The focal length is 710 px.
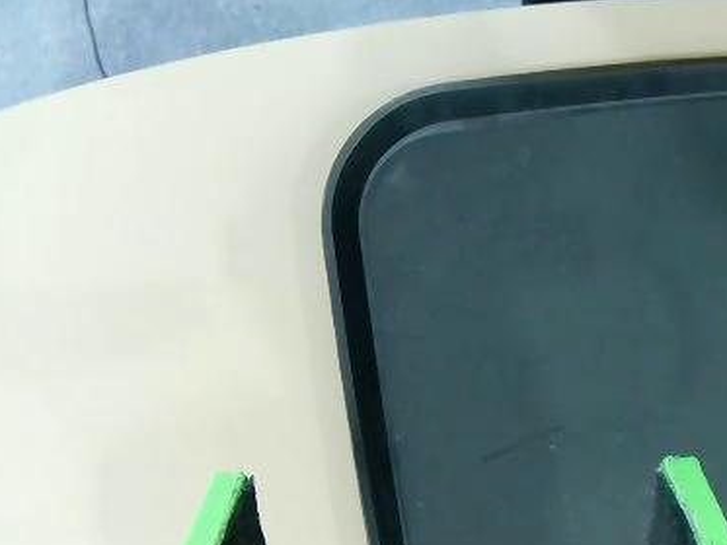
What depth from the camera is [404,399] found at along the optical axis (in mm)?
291

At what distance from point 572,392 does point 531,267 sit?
0.06 meters

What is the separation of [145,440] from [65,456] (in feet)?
0.14

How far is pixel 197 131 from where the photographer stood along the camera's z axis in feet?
1.04

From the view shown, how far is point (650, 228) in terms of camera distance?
29.0 cm

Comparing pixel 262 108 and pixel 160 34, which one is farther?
pixel 160 34

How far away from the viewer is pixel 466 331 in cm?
29.2

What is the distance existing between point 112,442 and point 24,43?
1272mm

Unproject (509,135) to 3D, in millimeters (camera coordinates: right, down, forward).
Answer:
(63, -60, 300)

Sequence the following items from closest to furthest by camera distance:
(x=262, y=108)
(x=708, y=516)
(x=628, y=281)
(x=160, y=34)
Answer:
(x=708, y=516)
(x=628, y=281)
(x=262, y=108)
(x=160, y=34)

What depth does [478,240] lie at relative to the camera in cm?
29.6

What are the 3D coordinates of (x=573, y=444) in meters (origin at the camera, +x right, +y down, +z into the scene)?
(0.088, 0.073, 0.282)

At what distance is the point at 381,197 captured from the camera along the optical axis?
30.2 centimetres

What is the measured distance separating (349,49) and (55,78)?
116.5 centimetres

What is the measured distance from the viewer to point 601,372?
285 millimetres

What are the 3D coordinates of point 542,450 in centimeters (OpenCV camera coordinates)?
(7.4, 7.5, 28.3)

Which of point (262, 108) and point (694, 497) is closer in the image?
point (694, 497)

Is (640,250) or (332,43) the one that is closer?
(640,250)

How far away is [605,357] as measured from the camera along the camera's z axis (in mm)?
285

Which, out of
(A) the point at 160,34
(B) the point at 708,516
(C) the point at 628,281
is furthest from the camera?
(A) the point at 160,34

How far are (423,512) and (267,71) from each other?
0.686 feet

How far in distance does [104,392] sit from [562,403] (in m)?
0.20

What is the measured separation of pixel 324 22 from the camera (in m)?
1.22
